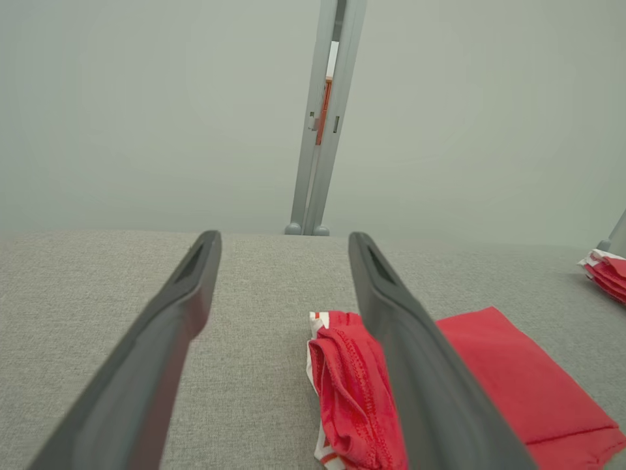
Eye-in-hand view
Given pixel (79, 376) and pixel (411, 53), the farther one from the lens is pixel (411, 53).
Along the depth axis, pixel (201, 85) lies beyond pixel (253, 328) by 12.2in.
With pixel (165, 358) set to zero depth, pixel (380, 100) sits at 24.3in.
Relative to the camera, pixel (559, 397) sits at a depth of 9.4in.
